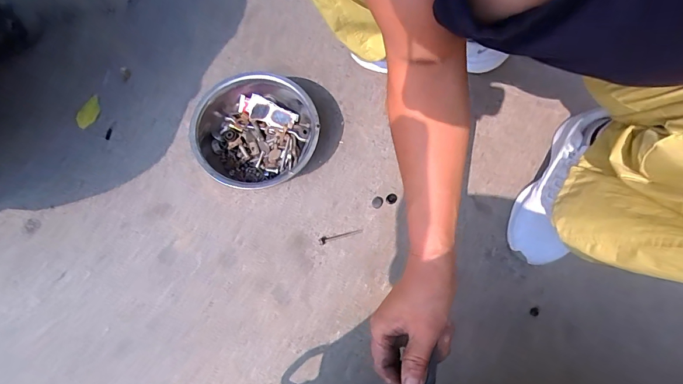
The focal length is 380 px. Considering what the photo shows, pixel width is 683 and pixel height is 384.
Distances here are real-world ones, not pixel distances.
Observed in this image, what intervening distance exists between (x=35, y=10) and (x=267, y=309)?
2.367 ft

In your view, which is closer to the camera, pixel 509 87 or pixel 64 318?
pixel 64 318

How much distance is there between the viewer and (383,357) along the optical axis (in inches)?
14.29

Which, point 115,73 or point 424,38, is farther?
point 115,73

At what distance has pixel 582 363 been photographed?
21.28 inches

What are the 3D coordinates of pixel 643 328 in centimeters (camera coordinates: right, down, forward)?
(42.6, 19.4, 56.0)

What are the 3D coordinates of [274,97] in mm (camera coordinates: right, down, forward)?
(-110, -154, 611)

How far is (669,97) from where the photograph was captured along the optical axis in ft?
1.088

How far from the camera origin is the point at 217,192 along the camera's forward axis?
599mm

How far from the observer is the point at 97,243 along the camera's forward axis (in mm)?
559

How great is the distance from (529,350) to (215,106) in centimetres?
59.8

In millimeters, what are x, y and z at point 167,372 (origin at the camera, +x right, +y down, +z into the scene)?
(-242, 251, 511)

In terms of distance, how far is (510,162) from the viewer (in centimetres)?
63.1

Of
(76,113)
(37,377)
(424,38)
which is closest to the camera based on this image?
(424,38)

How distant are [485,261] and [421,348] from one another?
0.278m

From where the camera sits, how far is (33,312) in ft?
1.686

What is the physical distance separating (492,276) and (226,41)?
60.9cm

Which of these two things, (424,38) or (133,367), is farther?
(133,367)

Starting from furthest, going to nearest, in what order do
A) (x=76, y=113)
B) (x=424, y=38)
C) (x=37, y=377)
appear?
(x=76, y=113)
(x=37, y=377)
(x=424, y=38)

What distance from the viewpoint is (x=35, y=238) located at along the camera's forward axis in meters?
0.545

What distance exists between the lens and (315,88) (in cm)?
66.9

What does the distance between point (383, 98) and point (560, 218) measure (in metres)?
0.349

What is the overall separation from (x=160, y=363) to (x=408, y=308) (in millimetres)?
376
